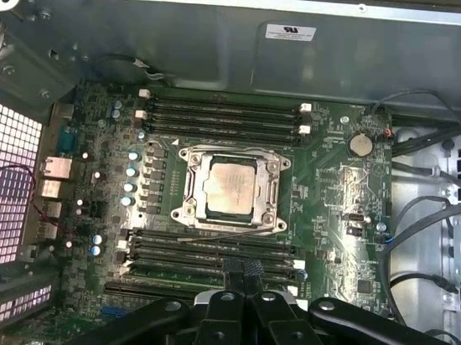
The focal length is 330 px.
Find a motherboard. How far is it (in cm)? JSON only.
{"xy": [192, 179], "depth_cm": 30.2}
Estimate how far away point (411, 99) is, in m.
0.297
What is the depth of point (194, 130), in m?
0.314
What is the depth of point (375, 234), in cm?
29.3
